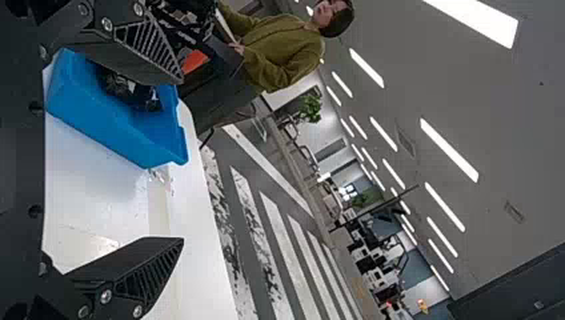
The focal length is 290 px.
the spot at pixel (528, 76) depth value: 2.30 m
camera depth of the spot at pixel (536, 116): 2.45 m
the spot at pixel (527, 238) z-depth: 3.70 m
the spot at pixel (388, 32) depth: 4.27 m
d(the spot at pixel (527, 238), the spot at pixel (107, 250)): 4.80 m
